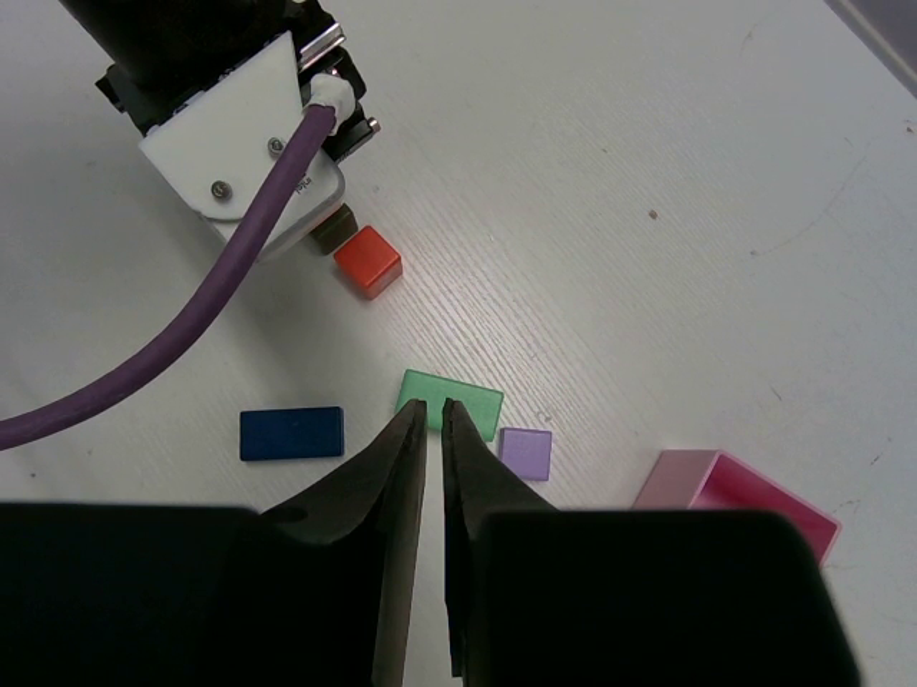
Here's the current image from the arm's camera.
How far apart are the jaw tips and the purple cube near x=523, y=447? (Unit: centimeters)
~20.2 centimetres
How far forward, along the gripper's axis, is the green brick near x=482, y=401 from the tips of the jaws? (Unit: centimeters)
~10.2 centimetres
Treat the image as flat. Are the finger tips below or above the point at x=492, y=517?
Above
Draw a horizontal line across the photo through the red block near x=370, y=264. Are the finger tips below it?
Yes
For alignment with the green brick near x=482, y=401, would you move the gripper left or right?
Right
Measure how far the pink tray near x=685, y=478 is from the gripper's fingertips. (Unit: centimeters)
~20.8 centimetres
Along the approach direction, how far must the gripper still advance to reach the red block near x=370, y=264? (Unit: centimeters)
~17.1 centimetres
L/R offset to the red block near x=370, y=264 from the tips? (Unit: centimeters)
4.8 centimetres to the left
